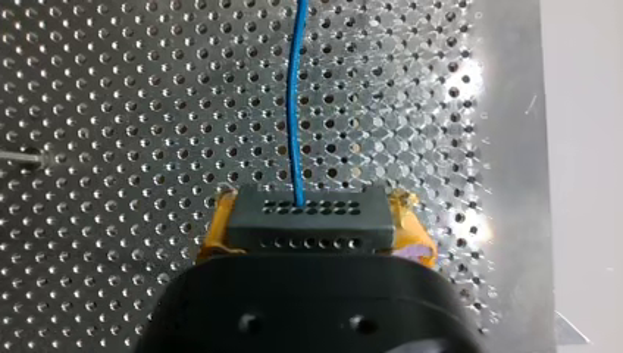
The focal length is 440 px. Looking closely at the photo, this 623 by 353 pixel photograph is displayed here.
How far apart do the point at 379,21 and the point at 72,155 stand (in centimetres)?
27.8

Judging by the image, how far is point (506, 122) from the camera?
0.37m

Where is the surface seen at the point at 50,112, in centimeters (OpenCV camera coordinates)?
(-22.2, -6.4, 37.5)

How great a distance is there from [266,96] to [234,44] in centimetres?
5.3

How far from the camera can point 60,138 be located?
0.37 m

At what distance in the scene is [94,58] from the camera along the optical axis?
37.8cm

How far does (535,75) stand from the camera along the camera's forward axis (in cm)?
36.7

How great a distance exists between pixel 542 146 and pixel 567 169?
0.03 m

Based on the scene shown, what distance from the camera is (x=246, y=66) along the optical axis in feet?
1.22

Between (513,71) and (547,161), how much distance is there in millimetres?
79

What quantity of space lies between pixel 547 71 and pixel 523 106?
3.8 centimetres

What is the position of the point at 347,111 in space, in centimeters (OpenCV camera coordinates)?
(2.8, -6.5, 36.7)

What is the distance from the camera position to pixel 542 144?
0.36 m

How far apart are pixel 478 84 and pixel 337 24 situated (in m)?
0.13

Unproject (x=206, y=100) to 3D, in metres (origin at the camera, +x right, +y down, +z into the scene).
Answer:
(-0.090, -0.075, 0.375)

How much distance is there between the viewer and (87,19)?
37.8 cm

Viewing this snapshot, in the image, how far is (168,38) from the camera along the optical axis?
1.236 feet

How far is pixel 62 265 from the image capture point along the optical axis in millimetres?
372
